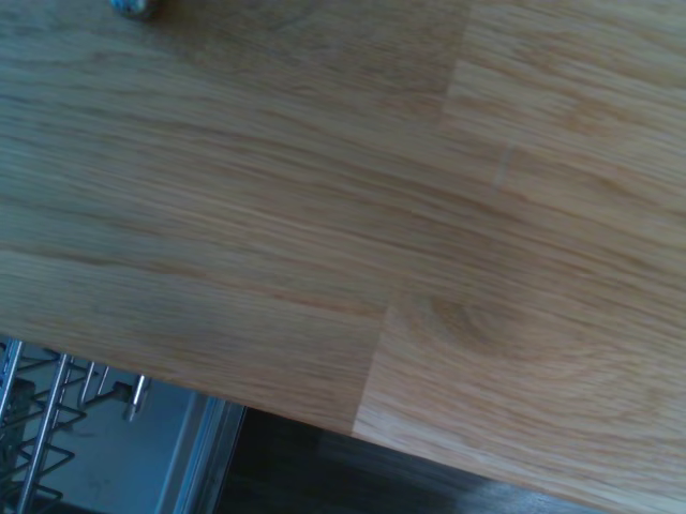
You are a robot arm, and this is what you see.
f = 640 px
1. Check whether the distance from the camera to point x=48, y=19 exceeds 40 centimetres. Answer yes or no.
No
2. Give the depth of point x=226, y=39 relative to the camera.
21.9 centimetres
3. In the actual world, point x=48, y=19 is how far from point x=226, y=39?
6.1 centimetres
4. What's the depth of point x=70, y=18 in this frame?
22.0 centimetres
